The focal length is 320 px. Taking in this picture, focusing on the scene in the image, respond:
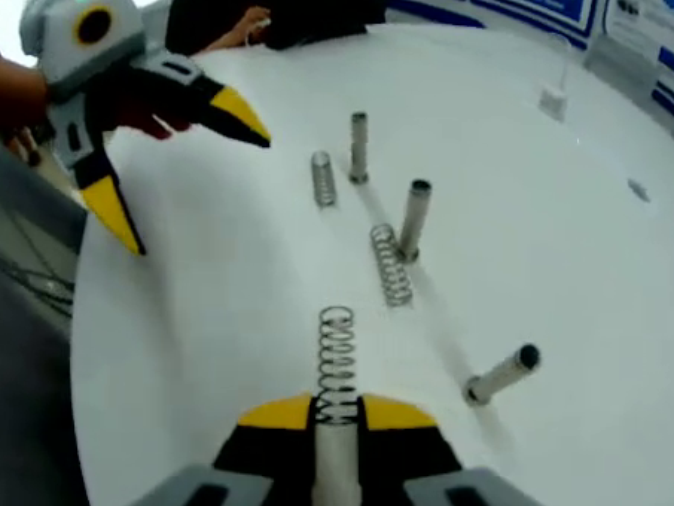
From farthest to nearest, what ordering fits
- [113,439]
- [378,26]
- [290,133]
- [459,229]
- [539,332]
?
1. [378,26]
2. [290,133]
3. [459,229]
4. [539,332]
5. [113,439]

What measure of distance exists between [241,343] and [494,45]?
838 mm

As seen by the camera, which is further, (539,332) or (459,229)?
(459,229)

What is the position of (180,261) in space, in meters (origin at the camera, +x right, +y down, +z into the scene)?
(-0.110, 0.006, 0.201)

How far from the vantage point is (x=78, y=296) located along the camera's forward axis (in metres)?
0.182

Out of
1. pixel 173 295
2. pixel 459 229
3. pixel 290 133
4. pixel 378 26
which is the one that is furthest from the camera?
pixel 378 26

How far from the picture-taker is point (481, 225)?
0.704 ft

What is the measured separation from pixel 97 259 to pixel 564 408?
0.349m

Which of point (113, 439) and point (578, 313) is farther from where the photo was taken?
point (578, 313)

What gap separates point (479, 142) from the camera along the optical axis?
0.931 feet

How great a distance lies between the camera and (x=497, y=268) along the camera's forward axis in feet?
0.628

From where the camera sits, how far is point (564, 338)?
0.156 metres

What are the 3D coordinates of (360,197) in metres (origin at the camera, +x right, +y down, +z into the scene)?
(0.018, -0.042, 0.234)

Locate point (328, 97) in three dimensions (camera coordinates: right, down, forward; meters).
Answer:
(-0.011, -0.188, 0.346)

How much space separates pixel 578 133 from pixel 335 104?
1.118 ft

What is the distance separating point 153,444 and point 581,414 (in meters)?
0.245

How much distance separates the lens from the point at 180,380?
0.493 ft

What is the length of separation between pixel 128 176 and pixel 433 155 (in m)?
0.308

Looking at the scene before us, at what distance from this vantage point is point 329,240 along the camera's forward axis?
20.9 centimetres

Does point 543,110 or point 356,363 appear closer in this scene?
point 356,363

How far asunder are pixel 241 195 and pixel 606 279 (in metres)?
0.304

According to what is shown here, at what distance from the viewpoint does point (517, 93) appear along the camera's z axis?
0.383 metres

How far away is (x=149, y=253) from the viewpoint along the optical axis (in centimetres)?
20.6
